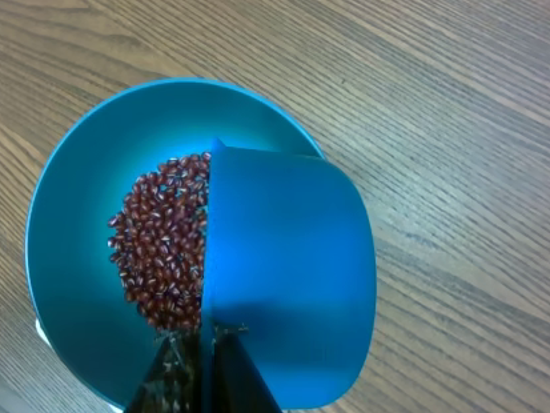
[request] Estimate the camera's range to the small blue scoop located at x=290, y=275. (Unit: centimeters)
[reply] 10.4
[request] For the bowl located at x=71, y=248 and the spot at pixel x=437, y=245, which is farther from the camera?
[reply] spot at pixel x=437, y=245
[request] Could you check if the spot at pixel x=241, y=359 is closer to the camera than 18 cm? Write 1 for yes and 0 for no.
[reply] 1
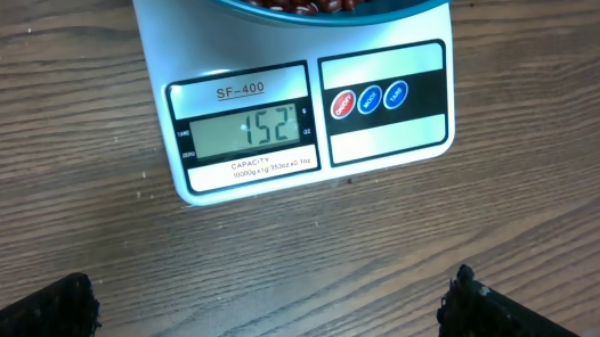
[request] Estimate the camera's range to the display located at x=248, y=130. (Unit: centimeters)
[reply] 18.1
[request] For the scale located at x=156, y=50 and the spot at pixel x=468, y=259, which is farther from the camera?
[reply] spot at pixel x=468, y=259
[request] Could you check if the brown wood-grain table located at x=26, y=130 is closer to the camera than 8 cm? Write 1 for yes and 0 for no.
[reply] 0
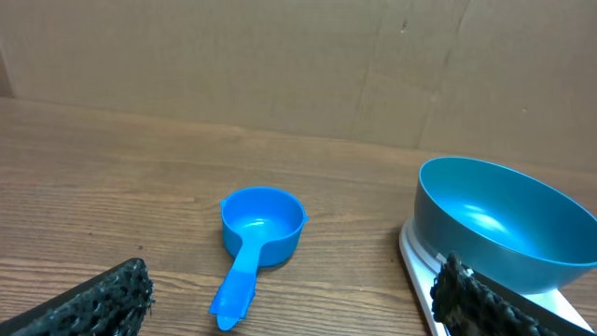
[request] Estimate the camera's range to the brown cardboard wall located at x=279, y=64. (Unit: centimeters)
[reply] 56.7
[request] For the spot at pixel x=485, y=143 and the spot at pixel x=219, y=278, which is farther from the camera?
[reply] spot at pixel x=485, y=143
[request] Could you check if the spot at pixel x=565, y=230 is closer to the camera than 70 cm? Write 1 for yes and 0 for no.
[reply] 1
